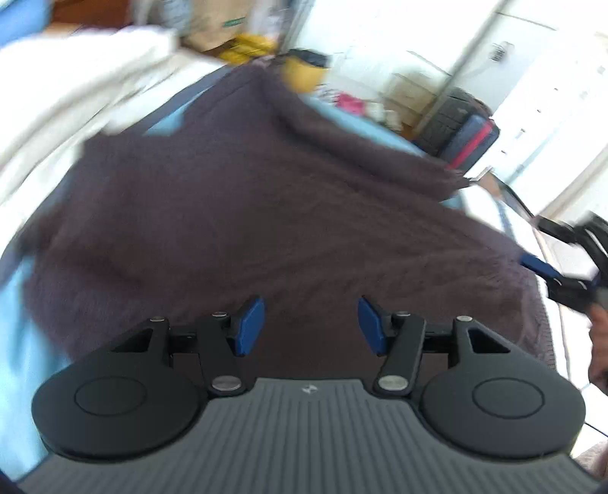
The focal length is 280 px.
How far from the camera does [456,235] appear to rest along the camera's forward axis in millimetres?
360

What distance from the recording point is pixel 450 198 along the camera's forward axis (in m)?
0.446

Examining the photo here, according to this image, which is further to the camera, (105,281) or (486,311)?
(486,311)

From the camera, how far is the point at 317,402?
0.184 ft

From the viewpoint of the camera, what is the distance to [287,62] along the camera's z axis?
1.260 meters

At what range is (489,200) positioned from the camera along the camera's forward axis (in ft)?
1.798

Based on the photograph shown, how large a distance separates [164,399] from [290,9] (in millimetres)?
1866

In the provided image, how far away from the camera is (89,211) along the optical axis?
194 mm

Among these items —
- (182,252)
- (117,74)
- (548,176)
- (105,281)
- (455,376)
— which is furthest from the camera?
(548,176)

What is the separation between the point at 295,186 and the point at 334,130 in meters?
0.113

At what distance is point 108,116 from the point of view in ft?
0.921

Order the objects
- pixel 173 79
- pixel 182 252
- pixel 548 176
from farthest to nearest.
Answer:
pixel 548 176 → pixel 173 79 → pixel 182 252

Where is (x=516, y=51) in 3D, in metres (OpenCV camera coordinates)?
(1.123, -1.018, 0.954)

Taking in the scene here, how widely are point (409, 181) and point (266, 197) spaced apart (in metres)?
0.202

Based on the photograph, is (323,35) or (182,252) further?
(323,35)

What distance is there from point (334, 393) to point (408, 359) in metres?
0.026

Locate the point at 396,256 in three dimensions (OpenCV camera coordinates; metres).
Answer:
(0.092, 0.016, 0.290)

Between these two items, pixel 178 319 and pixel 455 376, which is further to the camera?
pixel 178 319

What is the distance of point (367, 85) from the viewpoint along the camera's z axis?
1.633 meters

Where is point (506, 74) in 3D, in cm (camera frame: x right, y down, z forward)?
(105.5, -88.4, 104.3)

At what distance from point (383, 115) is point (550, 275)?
1.675 metres

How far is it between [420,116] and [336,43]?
2.586ft

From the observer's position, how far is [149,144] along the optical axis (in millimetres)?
265
